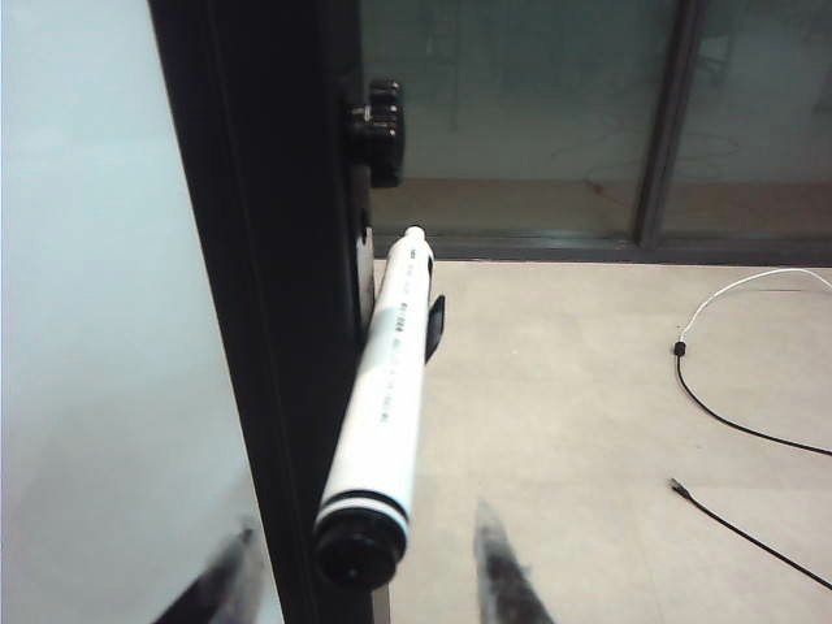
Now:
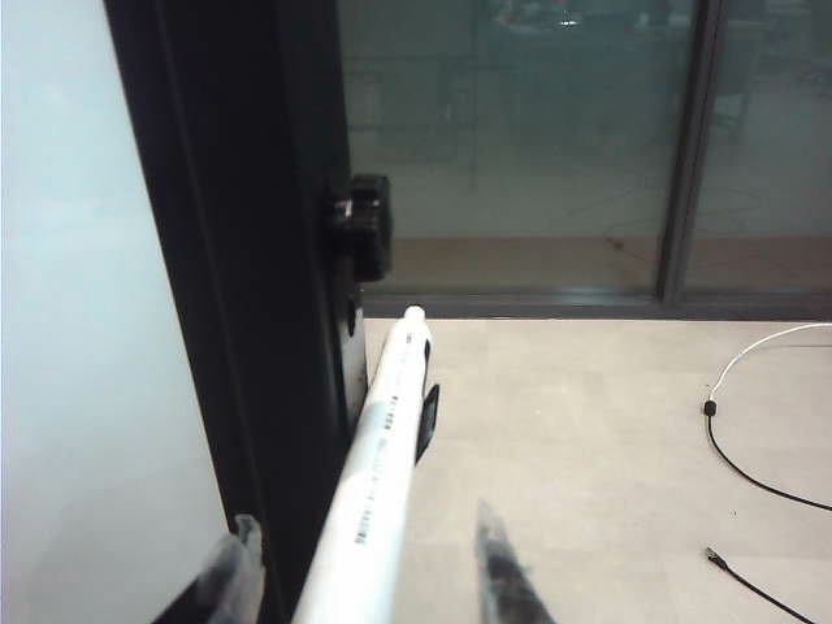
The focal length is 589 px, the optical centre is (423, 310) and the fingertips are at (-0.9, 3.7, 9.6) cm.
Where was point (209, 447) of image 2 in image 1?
[228, 365]
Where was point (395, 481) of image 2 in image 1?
[410, 376]
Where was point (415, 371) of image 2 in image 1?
[420, 282]
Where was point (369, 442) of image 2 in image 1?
[384, 341]
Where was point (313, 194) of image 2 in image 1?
[336, 99]
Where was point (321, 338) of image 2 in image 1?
[341, 243]
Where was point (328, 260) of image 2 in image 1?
[347, 167]
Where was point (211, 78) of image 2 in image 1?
out of view
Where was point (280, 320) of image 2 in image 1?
[301, 225]
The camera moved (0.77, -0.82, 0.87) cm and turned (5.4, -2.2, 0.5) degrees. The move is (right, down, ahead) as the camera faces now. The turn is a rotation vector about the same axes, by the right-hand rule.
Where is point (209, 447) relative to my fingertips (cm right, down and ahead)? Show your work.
Match in image 1: (228, 365)
Lens distortion: small
With the camera's turn undone = (228, 365) rotated by (-5.4, 2.2, -0.5) degrees = (251, 422)
Parallax in x = 251 - 209 = 42 px
Pixels from centre = 251 - 423 = -172 px
Depth = (focal length * move right - pixels from centre * move ahead) / parallax = (589 * 0.77 - (-172) * 0.87) / 42 = (453.53 - (-149.64)) / 42 = 603.17 / 42 = 14.4 cm
Right of the camera = (x - centre x) * depth / focal length = (209 - 423) * 14.4 / 589 = -5.2 cm
Down from the camera = (y - centre y) * depth / focal length = (447 - 310) * 14.4 / 589 = 3.3 cm
From the fingertips = (right, down, depth) - fingertips = (-5.2, 3.3, 14.4) - (-0.9, 3.7, 9.6) = (-4.3, -0.4, 4.8) cm
If I closed now, would that point be between the fingertips? no
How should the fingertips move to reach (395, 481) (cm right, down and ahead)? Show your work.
Match in image 1: (410, 376)
Lens distortion: small
With the camera's turn undone = (410, 376) rotated by (-5.4, 2.2, -0.5) degrees = (433, 433)
Parallax in y = 433 - 481 = -48 px
Pixels from centre = 433 - 310 = 123 px
Depth = (focal length * move down - pixels from centre * move ahead) / parallax = (589 * (-0.82) - 123 * 0.87) / (-48) = (-482.98 - 107.01) / (-48) = -589.99 / (-48) = 12.3 cm
Right of the camera = (x - centre x) * depth / focal length = (395 - 423) * 12.3 / 589 = -0.6 cm
Down from the camera = (y - centre y) * depth / focal length = (481 - 310) * 12.3 / 589 = 3.6 cm
From the fingertips = (right, down, depth) - fingertips = (-0.6, 3.6, 12.3) - (-0.9, 3.7, 9.6) = (0.3, -0.1, 2.7) cm
If I closed now, would that point be between the fingertips? no
